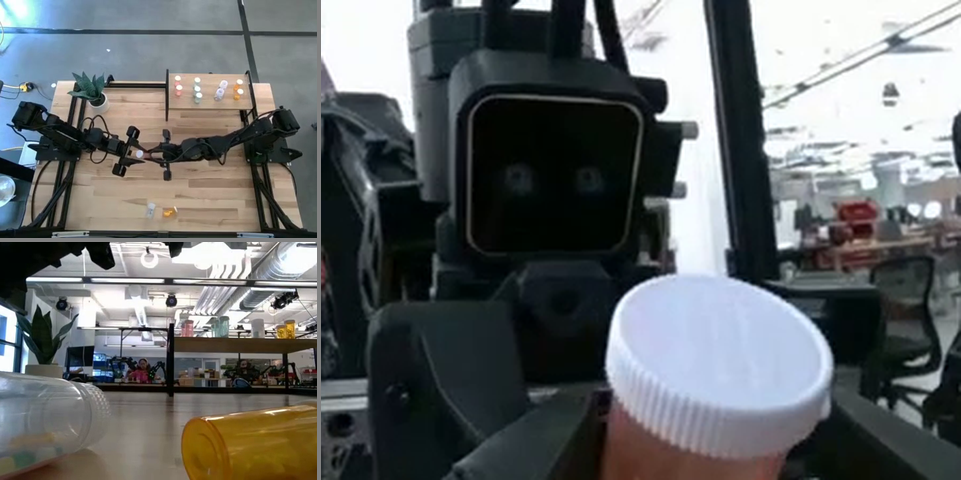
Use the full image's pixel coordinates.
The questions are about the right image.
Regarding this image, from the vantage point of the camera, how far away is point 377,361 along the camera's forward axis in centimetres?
14.1

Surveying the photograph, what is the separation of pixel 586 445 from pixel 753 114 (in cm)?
55.7

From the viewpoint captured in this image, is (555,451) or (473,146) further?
(473,146)

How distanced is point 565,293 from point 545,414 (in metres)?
0.07

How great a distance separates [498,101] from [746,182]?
470mm

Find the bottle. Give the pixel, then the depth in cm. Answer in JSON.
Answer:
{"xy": [704, 470], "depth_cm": 8.0}

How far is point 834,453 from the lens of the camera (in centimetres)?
9.5

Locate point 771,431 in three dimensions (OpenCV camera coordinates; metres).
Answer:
(0.015, 0.022, 0.077)

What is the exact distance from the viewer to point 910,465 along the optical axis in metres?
0.07

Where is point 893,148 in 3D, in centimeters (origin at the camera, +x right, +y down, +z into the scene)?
(179.7, -64.5, 494.6)

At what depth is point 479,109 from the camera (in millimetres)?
160

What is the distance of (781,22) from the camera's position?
473.3 cm

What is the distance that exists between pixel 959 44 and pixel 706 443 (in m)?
5.44

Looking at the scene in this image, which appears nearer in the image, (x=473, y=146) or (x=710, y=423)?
(x=710, y=423)

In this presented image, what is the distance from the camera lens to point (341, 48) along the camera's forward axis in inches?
177.77

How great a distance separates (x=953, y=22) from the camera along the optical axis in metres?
4.82

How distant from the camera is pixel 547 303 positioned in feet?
0.53
